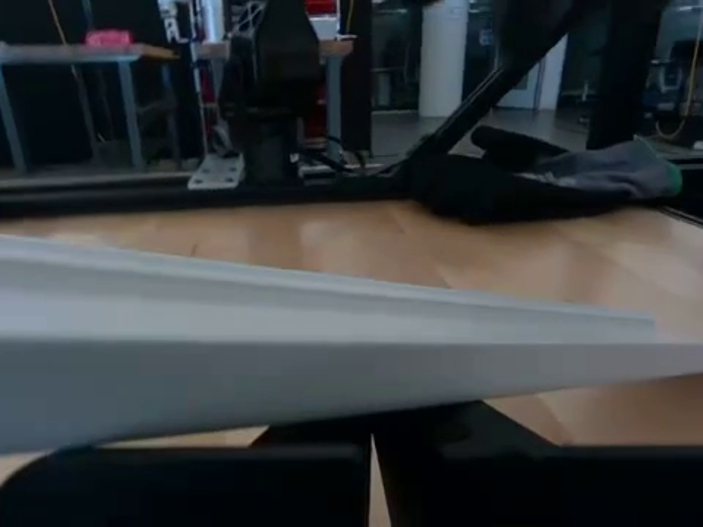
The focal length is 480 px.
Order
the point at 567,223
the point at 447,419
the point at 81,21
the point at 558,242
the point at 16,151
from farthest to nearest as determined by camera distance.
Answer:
1. the point at 81,21
2. the point at 16,151
3. the point at 567,223
4. the point at 558,242
5. the point at 447,419

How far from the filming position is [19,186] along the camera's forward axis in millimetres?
501

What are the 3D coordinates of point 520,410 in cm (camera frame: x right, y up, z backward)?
(6.9, -6.0, -19.6)

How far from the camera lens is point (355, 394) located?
65 millimetres

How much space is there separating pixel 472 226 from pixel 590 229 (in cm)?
9.9

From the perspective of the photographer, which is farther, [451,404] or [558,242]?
[558,242]

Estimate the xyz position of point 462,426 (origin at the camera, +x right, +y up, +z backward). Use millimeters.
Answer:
(15, -22, -64)

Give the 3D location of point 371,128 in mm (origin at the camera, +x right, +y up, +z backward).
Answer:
(165, 1164, -4100)

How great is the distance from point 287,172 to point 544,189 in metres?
0.248

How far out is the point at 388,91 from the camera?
4.573m

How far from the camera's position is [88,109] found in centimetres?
323.8

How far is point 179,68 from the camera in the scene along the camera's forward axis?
3.129 m

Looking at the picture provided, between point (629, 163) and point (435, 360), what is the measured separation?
0.498 metres

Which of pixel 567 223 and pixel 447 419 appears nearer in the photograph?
pixel 447 419

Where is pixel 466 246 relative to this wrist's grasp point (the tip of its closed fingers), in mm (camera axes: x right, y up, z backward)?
(83, 33, -261)

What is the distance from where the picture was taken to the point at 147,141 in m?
2.592

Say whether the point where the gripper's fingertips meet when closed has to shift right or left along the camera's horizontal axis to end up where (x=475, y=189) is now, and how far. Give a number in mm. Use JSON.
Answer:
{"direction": "right", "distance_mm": 100}

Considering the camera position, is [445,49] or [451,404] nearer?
[451,404]

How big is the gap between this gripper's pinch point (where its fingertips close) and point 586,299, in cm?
22.5

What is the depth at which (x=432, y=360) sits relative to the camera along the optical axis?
71mm

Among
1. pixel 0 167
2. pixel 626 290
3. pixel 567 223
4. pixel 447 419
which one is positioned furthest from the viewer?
pixel 0 167

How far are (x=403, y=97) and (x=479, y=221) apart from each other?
4501 millimetres

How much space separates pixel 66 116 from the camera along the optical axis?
325.1cm

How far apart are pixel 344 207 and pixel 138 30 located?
326.5 centimetres

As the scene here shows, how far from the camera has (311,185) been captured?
47.8 cm

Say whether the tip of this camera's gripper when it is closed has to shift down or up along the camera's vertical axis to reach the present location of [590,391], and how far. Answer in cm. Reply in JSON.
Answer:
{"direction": "down", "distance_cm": 3.5}

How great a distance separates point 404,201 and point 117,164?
2.886 meters
